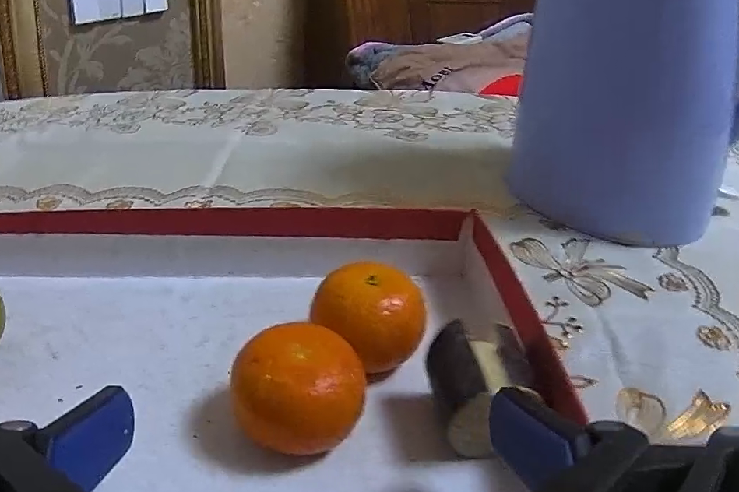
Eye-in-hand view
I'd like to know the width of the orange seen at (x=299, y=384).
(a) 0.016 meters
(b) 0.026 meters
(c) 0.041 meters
(c)

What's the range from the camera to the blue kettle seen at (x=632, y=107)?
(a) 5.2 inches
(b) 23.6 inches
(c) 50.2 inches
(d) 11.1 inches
(d)

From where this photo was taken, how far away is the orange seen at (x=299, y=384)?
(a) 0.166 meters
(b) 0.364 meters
(a)

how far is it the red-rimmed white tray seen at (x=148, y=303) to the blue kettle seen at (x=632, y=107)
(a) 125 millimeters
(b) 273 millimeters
(b)

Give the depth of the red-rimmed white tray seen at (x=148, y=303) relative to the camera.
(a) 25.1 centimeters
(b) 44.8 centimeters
(a)

